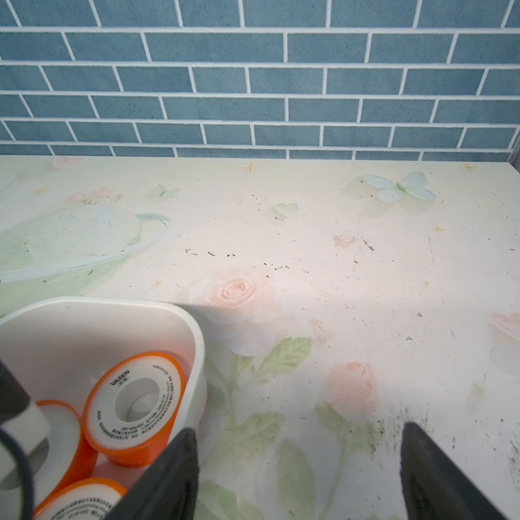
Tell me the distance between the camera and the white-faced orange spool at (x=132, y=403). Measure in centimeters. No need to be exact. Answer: 22
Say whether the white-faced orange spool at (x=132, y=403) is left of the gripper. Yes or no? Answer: yes
